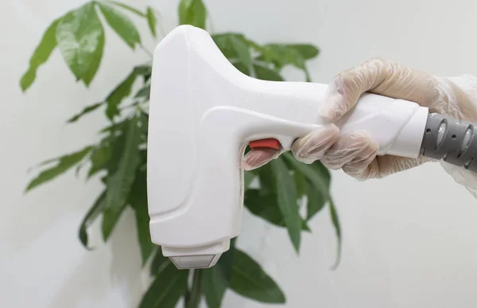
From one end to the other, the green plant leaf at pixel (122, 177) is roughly 15 centimetres.
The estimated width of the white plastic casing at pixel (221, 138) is 18 centimetres.
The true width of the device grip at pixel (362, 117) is 4 centimetres.
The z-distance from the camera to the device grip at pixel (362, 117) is 47 centimetres.
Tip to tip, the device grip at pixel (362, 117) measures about 15 centimetres.
